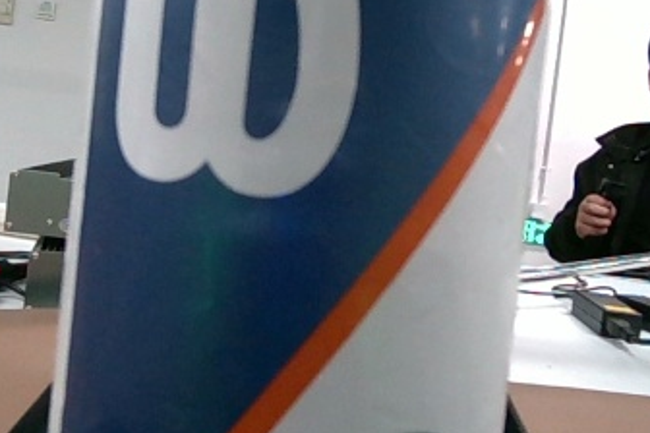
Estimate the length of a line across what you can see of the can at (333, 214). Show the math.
Actual span ≈ 6.3 cm
Edges: (75, 189), (518, 232)
Span in pixels = sqrt((518 - 75)^2 + (232 - 189)^2) = 445 px
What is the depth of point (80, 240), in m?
0.105
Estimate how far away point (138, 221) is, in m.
0.097
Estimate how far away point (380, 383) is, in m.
0.096
